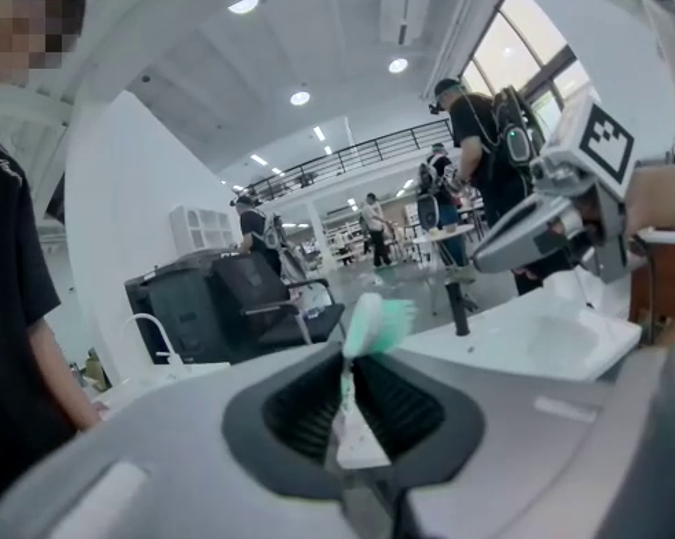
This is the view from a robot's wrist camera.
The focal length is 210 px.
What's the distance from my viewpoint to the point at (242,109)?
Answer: The depth of the point at (242,109) is 473.0 centimetres.
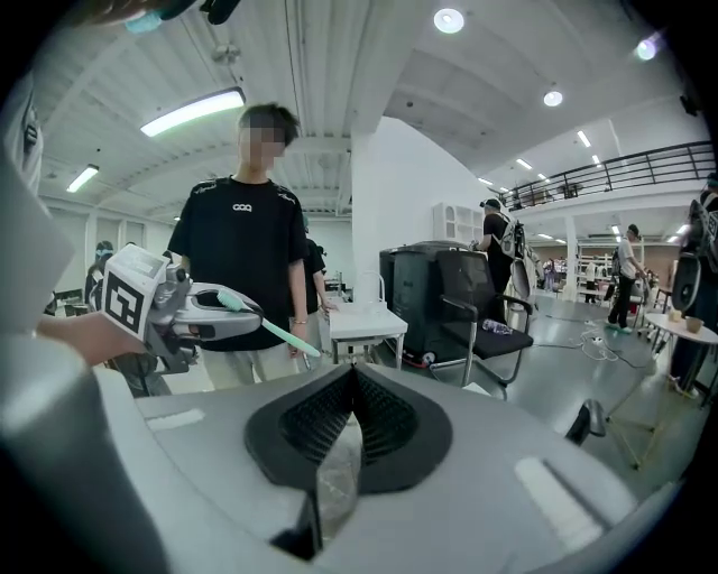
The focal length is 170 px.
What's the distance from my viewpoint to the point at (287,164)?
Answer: The depth of the point at (287,164) is 247.9 centimetres.
